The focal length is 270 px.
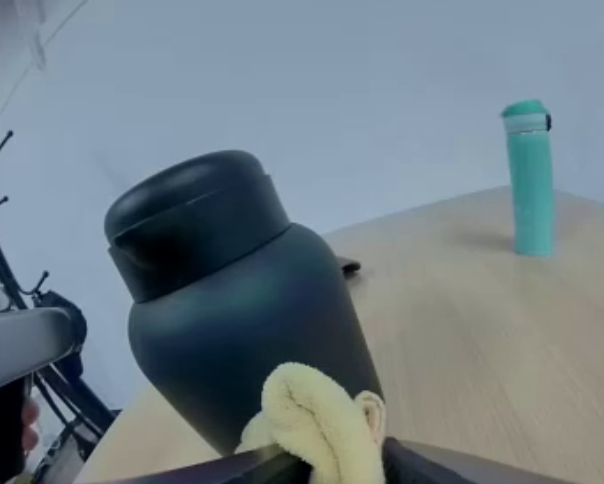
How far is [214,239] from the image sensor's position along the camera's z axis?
11.3 cm

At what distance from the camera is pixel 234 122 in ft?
3.071

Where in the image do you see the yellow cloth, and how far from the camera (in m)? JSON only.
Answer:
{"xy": [325, 477], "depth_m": 0.069}

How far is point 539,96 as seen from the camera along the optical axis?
67.4cm

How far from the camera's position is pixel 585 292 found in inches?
8.07

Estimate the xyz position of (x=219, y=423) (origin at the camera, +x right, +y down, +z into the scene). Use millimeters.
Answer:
(-44, 87, 113)

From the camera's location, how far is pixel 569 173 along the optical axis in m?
0.702

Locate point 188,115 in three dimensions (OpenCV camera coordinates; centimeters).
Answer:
(-41.3, -46.4, 95.8)

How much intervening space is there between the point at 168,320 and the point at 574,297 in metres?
0.377

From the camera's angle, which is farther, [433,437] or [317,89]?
[317,89]

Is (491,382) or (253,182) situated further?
(491,382)

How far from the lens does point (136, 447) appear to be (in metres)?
0.268

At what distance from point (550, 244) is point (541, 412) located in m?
0.299

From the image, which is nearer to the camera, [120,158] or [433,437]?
[433,437]

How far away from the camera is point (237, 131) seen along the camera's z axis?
943 mm

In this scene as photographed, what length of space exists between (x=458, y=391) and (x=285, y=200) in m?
0.871

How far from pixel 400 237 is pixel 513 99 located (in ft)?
2.145

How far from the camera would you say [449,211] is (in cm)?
69.8
